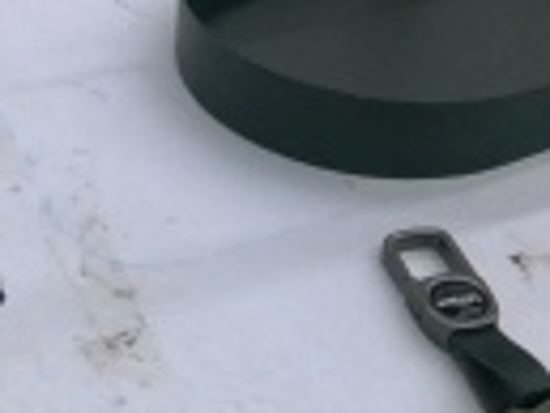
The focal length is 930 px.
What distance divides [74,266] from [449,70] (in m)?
0.172

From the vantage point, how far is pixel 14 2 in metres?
0.375

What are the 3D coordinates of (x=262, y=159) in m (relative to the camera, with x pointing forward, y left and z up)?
(0.306, 0.004, 0.016)

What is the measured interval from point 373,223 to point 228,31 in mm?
120

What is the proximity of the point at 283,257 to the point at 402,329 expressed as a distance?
0.041m

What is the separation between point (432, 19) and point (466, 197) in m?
0.119

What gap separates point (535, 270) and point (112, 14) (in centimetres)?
19.8

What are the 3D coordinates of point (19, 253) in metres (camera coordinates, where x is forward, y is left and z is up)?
(0.264, 0.073, -0.013)

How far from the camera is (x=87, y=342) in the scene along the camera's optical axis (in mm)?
240

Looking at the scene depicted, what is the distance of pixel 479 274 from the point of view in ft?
0.890

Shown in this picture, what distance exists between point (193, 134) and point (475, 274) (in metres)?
0.107

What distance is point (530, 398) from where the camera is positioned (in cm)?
22.1

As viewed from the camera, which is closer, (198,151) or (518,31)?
(198,151)

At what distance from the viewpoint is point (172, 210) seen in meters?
0.283

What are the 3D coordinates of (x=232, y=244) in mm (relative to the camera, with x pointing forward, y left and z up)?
(273, 13, -11)

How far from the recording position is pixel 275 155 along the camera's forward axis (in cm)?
30.8

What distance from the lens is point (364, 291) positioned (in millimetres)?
263

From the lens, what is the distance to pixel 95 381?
231 mm

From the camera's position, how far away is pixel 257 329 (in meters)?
0.248
